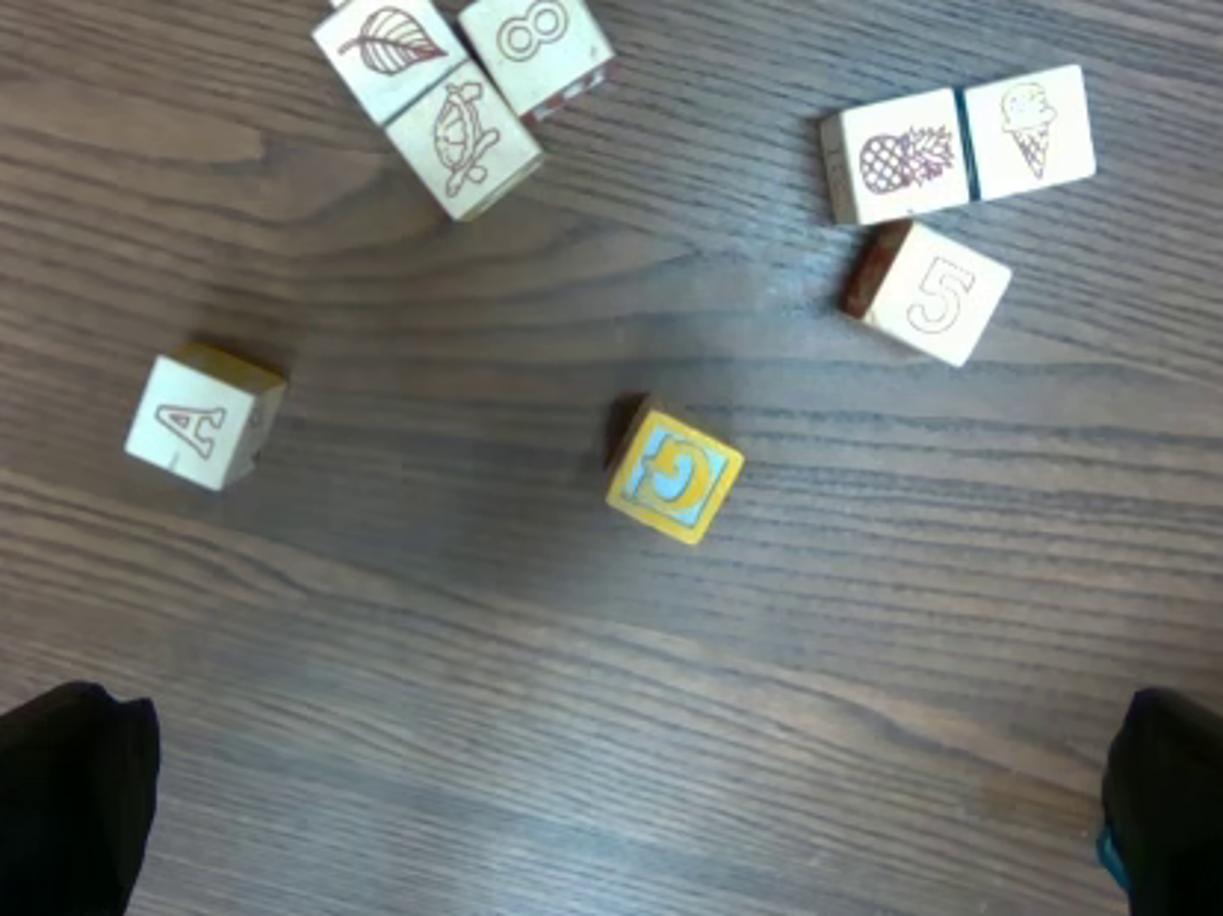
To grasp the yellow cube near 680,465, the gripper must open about 3 centimetres.
